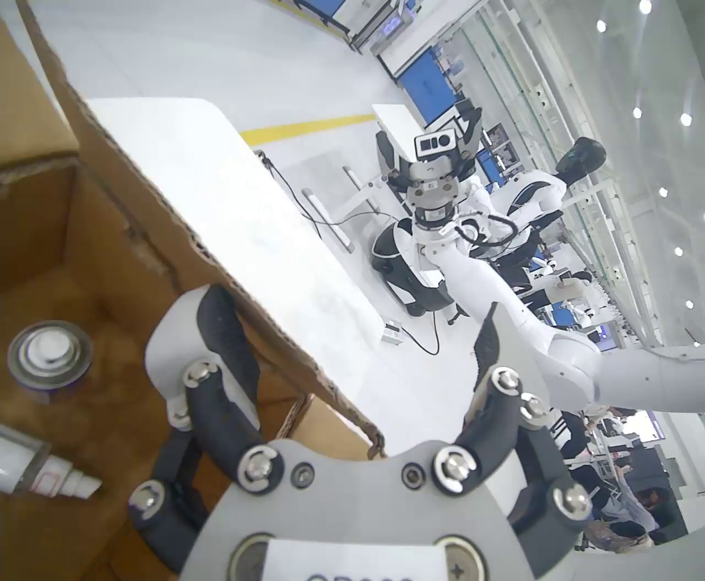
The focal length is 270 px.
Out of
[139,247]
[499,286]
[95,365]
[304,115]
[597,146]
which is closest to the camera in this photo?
[139,247]

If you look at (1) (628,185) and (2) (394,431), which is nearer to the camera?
(2) (394,431)

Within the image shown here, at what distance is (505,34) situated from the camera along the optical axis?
5.62 meters

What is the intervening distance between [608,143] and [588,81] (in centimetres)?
147.2

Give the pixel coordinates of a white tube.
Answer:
(38,467)

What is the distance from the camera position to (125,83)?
3.393 ft

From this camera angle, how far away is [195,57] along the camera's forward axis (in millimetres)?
1435

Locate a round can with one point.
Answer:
[49, 353]

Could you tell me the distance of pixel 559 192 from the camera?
1359mm

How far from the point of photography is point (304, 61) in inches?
103.51

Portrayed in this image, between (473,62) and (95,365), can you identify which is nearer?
(95,365)

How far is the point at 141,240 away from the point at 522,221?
160.6cm

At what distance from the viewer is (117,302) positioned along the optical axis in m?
0.23

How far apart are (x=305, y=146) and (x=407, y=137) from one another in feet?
2.95

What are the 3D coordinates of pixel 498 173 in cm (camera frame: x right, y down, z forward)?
(324.4, -272.7, 601.1)

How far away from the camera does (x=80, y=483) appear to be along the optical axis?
0.18 metres

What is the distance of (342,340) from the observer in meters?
0.51

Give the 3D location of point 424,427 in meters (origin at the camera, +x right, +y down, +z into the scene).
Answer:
(0.422, 0.881, 1.676)

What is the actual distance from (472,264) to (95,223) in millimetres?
470
